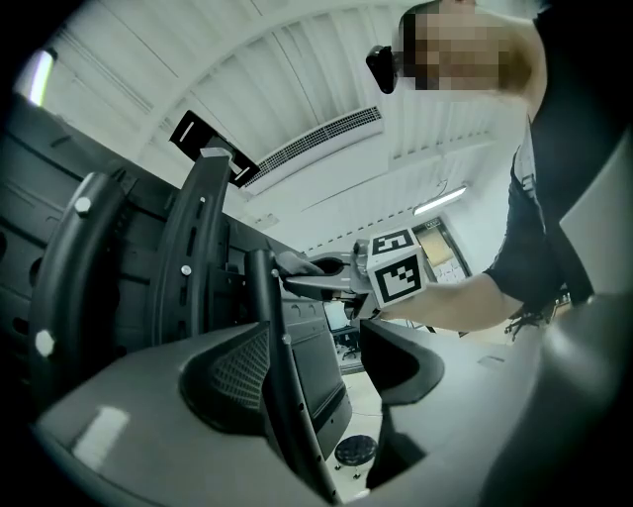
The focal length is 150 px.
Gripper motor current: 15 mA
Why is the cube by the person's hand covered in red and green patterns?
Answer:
It isn't; its patterns are black and white.
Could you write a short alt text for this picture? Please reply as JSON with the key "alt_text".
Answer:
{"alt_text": "Fisheye view from a gripper looking up at a person in dark clothing beside black metal bars, in a room with a pale ceiling"}
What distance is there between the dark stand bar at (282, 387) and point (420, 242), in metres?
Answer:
4.0
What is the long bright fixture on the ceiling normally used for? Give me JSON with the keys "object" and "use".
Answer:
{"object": "ceiling light", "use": "lighting up the room"}
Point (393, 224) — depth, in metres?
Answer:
3.2
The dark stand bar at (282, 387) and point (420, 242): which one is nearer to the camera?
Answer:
dark stand bar at (282, 387)
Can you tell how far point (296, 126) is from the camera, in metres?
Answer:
1.2
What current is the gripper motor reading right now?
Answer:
15 mA
